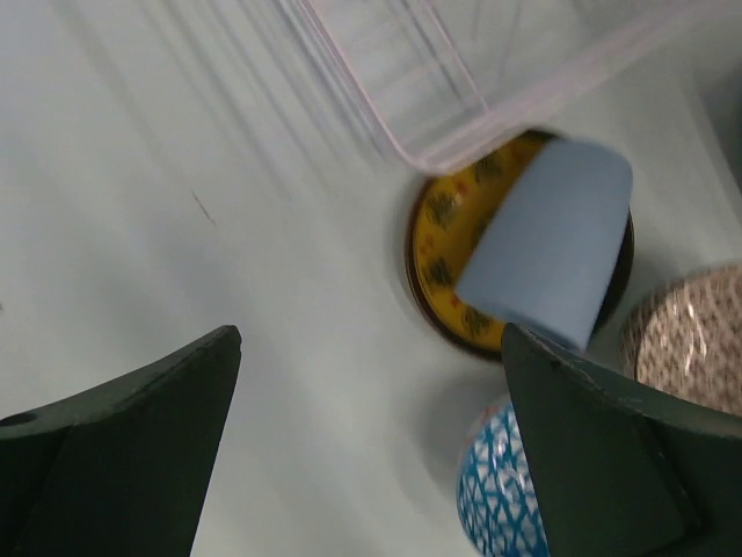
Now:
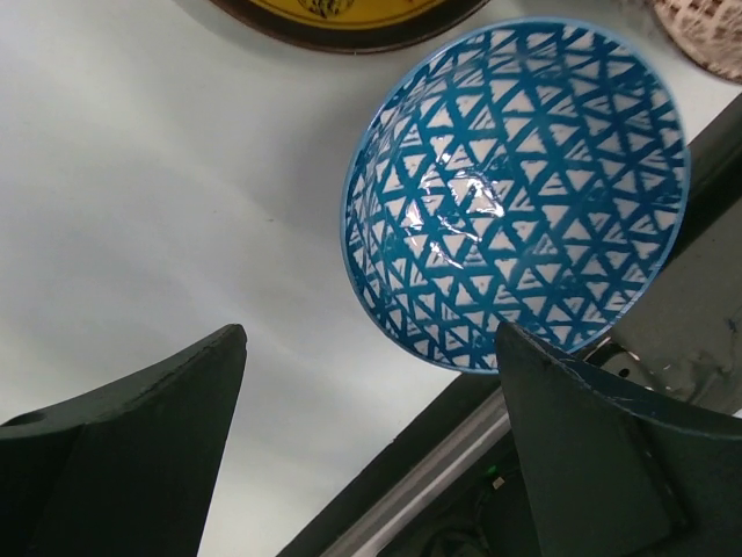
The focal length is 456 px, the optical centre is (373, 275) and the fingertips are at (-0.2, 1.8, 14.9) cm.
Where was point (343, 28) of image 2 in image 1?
[481, 346]
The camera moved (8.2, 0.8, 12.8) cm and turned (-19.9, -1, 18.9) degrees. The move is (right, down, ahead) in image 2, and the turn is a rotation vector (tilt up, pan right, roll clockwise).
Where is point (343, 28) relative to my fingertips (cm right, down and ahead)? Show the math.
In image 1: (481, 346)
Lens distortion: small
Corrected for the turn = (481, 346) rotated by (19.9, 1, -18.9) degrees = (483, 147)
Disparity in x = 483 - 343 = 140 px
Pixels from centre = 483 - 373 = 110 px
Depth = (focal length * move right - pixels from centre * move ahead) / disparity = (456 * 8.2 - 110 * 12.8) / 140 = (3739.2 - 1408) / 140 = 2331.2 / 140 = 16.7 cm
Right of the camera = (x - centre x) * depth / focal length = (343 - 373) * 16.7 / 456 = -1.1 cm
Down from the camera = (y - centre y) * depth / focal length = (28 - 275) * 16.7 / 456 = -9.0 cm
Offset = (right, down, depth) - fingertips = (-1.1, -9.0, 16.7) - (-0.2, 1.8, 14.9) = (-0.9, -10.8, 1.8) cm
Between the fingers? no
